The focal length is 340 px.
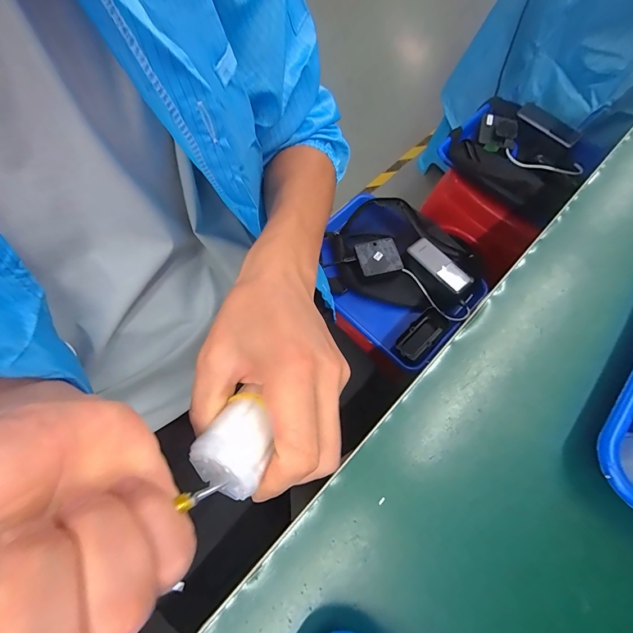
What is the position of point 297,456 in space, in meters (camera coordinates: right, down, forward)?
(-0.009, 0.065, 0.160)

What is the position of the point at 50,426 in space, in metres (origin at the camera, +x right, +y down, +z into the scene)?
(-0.108, 0.045, 0.139)

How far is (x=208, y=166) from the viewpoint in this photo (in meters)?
0.223

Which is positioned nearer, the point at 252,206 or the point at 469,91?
the point at 252,206

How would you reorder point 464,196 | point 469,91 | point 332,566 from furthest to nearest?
point 469,91
point 464,196
point 332,566

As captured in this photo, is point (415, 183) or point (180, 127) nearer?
point (180, 127)

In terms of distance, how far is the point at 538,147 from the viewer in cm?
70.7

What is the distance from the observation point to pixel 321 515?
0.751 ft

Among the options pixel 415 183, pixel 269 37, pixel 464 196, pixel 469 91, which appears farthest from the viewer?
pixel 415 183

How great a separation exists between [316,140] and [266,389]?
0.267 m

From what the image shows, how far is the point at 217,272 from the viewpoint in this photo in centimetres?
38.8

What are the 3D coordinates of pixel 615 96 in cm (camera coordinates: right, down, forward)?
(65.4, -48.1, 74.8)

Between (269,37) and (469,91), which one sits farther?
(469,91)

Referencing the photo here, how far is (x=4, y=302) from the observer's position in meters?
0.221

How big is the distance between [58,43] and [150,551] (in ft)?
0.769

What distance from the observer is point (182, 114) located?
19.1cm

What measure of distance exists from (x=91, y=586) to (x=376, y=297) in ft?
1.985

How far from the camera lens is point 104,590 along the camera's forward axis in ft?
0.328

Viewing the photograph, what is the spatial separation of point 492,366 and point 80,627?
0.902ft

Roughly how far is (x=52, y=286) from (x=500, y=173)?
72.0 cm

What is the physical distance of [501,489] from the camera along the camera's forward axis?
0.240 m

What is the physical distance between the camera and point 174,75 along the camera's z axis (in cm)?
17.6

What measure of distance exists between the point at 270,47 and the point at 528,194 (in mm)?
560
